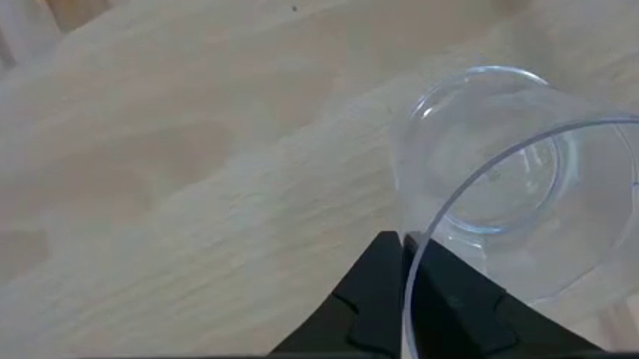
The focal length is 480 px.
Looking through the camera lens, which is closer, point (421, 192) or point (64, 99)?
point (421, 192)

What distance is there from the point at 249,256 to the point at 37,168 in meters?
0.10

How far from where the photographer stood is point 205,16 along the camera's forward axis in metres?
0.20

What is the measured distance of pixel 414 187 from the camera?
0.18 m

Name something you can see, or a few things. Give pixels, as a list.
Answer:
- glass mug [577, 217]

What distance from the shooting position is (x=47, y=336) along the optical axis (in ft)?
0.74

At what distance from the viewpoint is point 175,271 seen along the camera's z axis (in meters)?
0.21

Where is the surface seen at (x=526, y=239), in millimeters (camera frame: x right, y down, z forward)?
(78, 22, 174)

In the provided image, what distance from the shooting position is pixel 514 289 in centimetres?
17.9

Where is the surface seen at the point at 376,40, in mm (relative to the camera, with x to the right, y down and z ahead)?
(22, -54, 186)

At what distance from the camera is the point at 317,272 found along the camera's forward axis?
19.9 cm

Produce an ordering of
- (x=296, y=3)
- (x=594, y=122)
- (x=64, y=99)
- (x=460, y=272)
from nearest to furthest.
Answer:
(x=460, y=272), (x=594, y=122), (x=296, y=3), (x=64, y=99)

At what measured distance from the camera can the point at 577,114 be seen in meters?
0.17

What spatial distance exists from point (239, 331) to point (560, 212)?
0.455ft

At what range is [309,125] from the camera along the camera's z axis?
19.4cm

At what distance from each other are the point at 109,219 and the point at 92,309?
4.1 cm

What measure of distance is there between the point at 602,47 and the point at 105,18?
0.655 ft

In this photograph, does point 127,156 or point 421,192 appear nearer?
point 421,192
